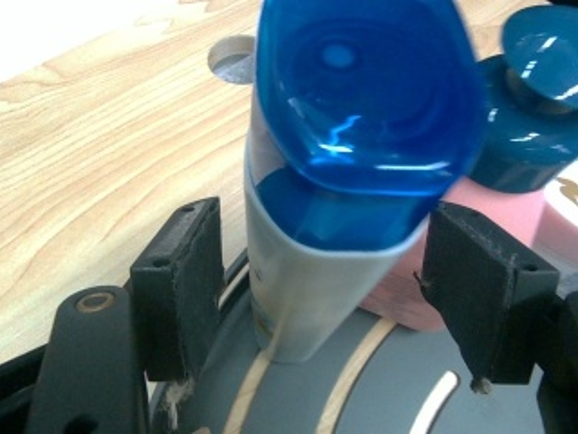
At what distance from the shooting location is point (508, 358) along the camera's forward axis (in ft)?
0.254

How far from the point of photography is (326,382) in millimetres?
189

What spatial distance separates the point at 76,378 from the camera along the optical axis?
0.174 ft

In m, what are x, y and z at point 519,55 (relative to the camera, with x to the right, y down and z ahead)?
(0.054, -0.038, 0.092)

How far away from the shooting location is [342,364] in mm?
194

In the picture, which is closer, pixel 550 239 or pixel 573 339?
pixel 573 339

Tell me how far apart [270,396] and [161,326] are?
128 mm

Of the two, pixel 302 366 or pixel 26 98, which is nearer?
pixel 302 366

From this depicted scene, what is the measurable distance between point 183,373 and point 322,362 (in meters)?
0.128

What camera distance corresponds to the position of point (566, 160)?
0.100 meters

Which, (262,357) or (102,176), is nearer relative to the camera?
(262,357)

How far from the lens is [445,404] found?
188 mm

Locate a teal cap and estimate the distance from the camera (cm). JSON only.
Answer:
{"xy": [537, 116], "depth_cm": 9.7}

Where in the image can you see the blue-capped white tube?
(331, 217)

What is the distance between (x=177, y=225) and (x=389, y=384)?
0.485 ft

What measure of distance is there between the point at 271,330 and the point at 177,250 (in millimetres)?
91

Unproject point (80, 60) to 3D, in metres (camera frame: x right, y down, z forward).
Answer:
(-0.148, -0.111, 0.277)

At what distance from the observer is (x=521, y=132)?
0.321ft

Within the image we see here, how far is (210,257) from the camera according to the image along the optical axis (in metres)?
0.096
